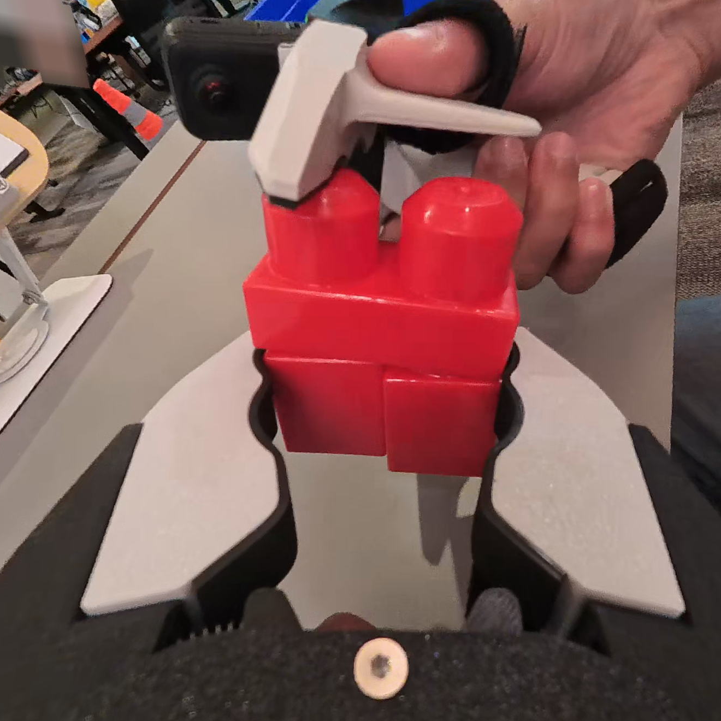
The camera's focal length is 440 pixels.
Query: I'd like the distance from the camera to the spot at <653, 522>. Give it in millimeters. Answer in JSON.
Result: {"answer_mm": 66}
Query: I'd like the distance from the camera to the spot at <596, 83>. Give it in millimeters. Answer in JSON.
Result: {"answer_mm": 158}
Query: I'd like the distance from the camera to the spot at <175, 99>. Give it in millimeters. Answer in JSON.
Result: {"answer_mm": 192}
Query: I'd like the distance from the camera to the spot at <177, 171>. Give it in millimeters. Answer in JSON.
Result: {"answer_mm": 647}
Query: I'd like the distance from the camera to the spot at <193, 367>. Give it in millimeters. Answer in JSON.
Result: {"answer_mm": 353}
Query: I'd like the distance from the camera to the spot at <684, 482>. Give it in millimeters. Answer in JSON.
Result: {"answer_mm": 73}
